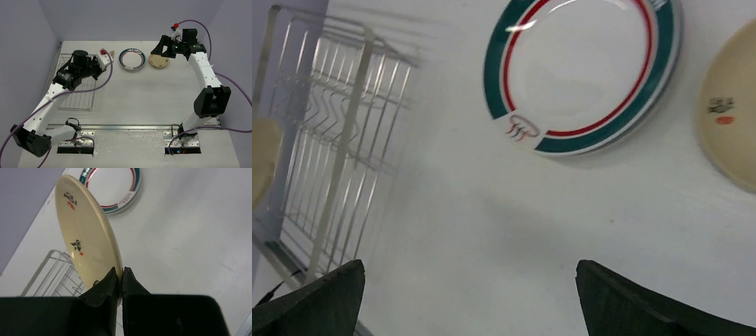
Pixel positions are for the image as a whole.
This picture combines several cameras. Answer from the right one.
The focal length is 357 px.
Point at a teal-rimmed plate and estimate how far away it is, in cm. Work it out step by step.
Position in the image: (582, 71)
Edge pixels: (483, 74), (670, 74)
Span in the image = 670 - 483 = 187 px
Real span ≈ 19.5 cm
Depth = focal length * real span / span in the image = 357 * 19.5 / 187 = 37.2 cm
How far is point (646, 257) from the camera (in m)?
0.342
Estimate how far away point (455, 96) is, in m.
0.490
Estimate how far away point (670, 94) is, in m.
0.330
